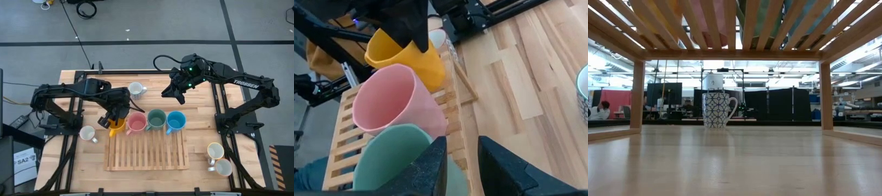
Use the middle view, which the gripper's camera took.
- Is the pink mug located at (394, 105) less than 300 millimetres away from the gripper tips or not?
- Yes.
